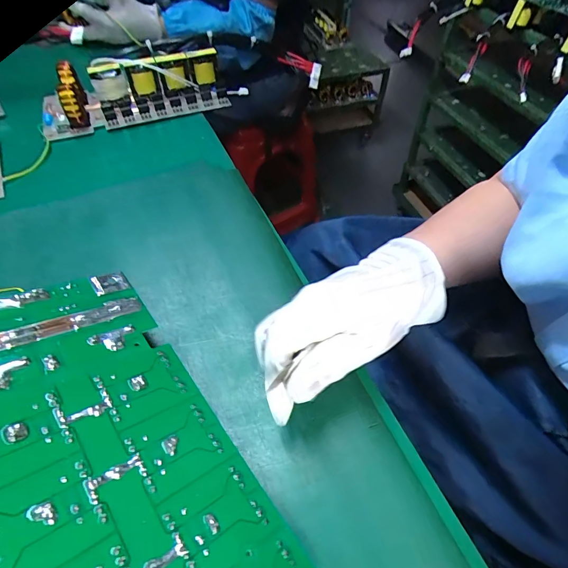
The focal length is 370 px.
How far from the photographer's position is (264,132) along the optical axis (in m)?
0.98

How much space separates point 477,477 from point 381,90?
5.172 feet

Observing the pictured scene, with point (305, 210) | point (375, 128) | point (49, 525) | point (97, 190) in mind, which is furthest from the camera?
point (375, 128)

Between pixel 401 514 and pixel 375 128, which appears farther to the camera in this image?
pixel 375 128

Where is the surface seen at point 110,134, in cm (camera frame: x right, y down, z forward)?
(-24.0, -20.7, 51.6)

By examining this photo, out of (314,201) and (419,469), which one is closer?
(419,469)

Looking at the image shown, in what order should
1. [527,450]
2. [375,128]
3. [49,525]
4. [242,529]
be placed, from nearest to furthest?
[49,525]
[242,529]
[527,450]
[375,128]

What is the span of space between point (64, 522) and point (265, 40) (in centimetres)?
88.7

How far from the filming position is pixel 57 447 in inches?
7.91

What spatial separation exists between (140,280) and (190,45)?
15.15 inches

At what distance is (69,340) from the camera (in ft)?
0.81

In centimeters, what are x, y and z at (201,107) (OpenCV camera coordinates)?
(-12.2, -26.1, 55.1)

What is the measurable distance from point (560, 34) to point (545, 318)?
749mm

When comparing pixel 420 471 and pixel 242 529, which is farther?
pixel 420 471

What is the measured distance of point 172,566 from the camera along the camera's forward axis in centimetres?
18.0

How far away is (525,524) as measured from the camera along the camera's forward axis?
30.8cm

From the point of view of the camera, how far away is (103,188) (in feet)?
1.43

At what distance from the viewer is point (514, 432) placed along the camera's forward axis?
31.5 centimetres

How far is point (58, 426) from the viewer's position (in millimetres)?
208

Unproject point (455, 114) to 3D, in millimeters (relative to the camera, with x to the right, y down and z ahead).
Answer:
(505, -498, 1100)

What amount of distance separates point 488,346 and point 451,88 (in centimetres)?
107.9

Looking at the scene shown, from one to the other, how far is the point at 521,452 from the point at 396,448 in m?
0.13

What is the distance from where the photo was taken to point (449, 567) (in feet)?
0.73
